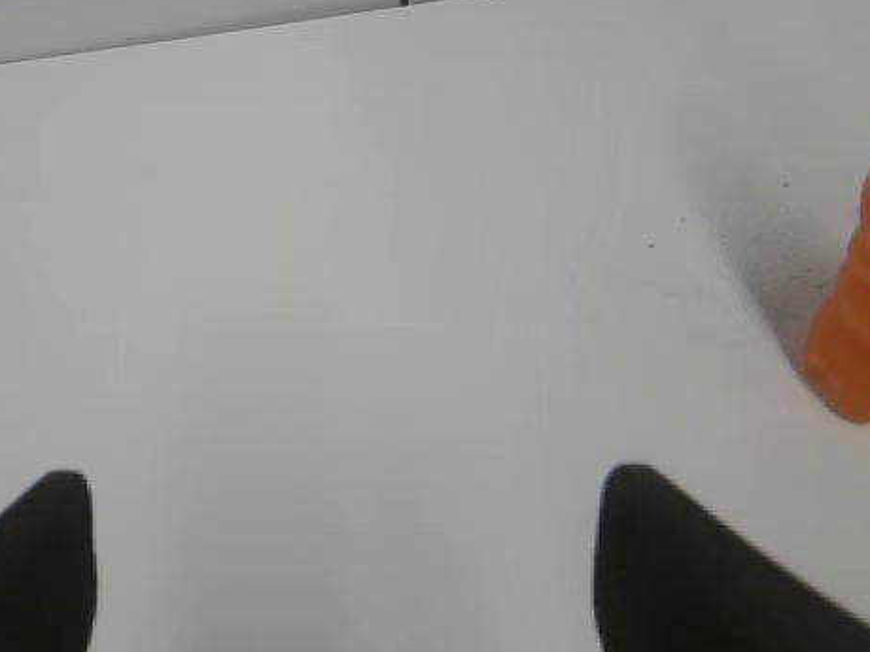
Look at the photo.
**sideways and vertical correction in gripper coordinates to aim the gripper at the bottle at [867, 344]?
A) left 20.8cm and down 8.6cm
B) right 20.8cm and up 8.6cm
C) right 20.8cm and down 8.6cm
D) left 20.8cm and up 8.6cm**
C)

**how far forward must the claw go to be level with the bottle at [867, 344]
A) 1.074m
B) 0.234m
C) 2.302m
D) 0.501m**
B)

